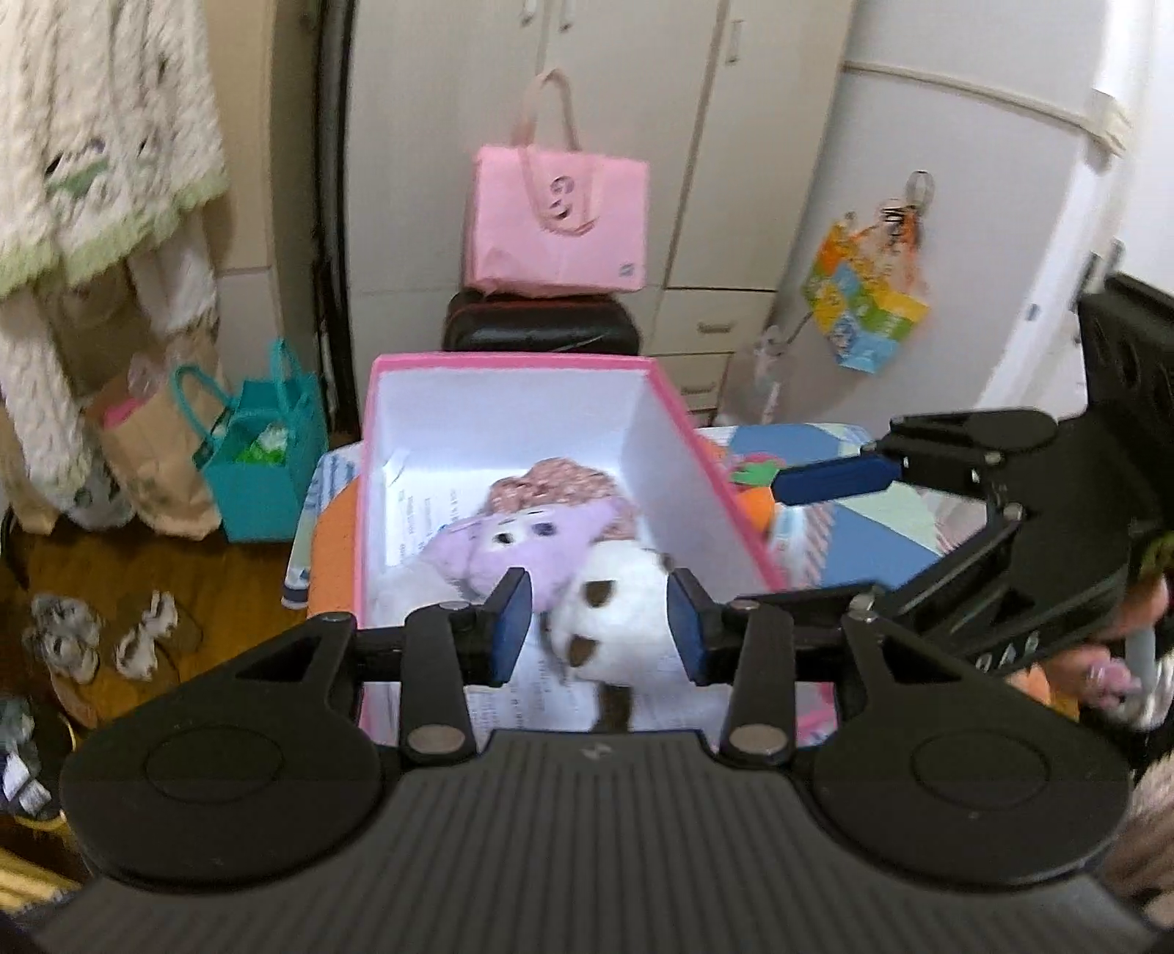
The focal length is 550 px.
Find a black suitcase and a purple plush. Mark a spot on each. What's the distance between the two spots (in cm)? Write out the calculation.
Black suitcase: pixel (483, 323), depth ≈ 93.0 cm
Purple plush: pixel (548, 541), depth ≈ 28.9 cm
Offset in the image plane ≈ 32.2 cm
Depth offset = 93.0 - 28.9 = 64.1 cm
Distance = √(offset in the image plane² + depth offset²) = √(32.2² + 64.1²) = 71.7 cm
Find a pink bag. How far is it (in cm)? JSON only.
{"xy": [556, 223], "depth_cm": 91.5}
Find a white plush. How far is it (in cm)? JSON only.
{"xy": [609, 624], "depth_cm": 27.9}
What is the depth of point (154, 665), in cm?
76.4
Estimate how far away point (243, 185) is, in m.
0.835
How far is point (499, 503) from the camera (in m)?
0.363
